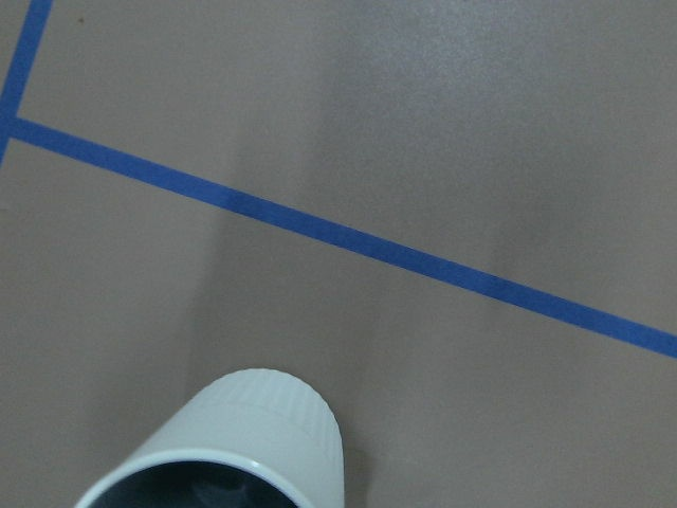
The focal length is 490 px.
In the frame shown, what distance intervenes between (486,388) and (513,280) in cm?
5.2

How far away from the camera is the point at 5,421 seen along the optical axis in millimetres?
231

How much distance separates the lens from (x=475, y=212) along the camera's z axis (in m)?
0.22

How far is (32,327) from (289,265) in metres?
0.12

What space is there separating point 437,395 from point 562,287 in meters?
0.08

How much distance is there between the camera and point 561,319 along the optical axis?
225 millimetres

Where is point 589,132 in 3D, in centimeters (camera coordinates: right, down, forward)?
(11.3, -5.4, 22.2)

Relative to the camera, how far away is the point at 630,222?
0.732ft

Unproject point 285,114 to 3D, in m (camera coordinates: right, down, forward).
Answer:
(-0.025, -0.063, 0.224)

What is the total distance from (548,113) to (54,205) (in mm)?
231

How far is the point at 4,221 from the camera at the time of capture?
0.23 meters

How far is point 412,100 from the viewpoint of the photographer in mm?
223

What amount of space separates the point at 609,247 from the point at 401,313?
0.10 meters

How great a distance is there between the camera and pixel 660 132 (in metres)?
0.22

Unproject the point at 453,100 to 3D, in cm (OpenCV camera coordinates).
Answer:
(5.2, -6.9, 22.2)

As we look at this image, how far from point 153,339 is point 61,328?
44 mm

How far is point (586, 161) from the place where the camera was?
222 mm

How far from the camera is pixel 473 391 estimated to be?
227mm
